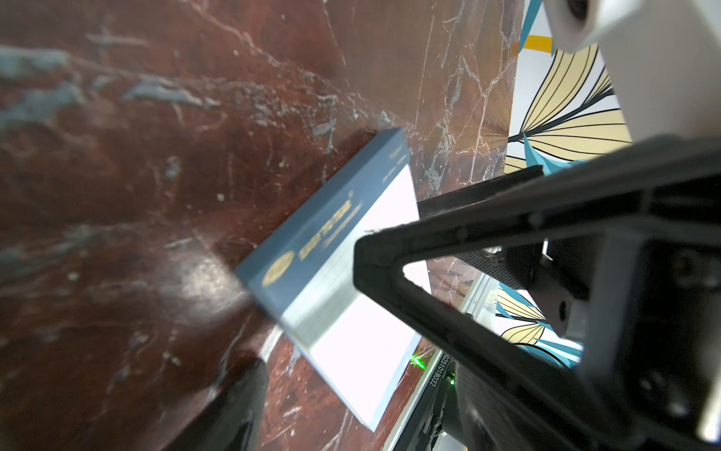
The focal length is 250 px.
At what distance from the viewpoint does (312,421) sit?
0.129 meters

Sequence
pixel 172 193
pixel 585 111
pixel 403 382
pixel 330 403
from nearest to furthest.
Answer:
pixel 172 193 → pixel 330 403 → pixel 403 382 → pixel 585 111

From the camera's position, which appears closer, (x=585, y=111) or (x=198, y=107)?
(x=198, y=107)

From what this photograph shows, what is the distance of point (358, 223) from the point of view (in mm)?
105

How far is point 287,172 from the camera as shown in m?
0.091

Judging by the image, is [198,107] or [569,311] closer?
[198,107]

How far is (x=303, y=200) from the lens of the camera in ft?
0.325

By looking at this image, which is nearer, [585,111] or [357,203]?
[357,203]

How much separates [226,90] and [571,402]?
11.1 cm

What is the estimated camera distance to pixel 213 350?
8.2 centimetres

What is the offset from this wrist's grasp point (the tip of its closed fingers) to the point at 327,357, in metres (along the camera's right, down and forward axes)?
(-0.013, 0.001, 0.011)

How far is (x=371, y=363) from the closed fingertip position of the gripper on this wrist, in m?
0.042

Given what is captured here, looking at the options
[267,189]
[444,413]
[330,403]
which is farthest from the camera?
[444,413]

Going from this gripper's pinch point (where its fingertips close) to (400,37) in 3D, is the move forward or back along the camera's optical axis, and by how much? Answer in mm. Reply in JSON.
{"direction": "forward", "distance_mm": 33}

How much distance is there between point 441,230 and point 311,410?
0.115 metres

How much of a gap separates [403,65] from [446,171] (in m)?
0.095

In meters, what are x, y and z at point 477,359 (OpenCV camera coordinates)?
(0.030, 0.032, 0.065)

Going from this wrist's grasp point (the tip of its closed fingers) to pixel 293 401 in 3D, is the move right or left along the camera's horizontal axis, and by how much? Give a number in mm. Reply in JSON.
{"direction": "left", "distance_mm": 30}

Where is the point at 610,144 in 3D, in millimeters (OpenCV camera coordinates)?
(352, -105, 353)

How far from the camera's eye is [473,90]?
224 millimetres

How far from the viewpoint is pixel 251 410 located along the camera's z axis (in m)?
0.081

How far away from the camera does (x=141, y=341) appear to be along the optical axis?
0.066 m

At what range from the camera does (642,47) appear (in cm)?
8.1

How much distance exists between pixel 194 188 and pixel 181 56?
0.030m

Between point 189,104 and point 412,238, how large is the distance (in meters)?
0.067

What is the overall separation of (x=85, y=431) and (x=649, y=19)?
0.608 feet

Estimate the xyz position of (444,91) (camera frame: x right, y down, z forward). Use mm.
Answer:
(60, -88, 179)
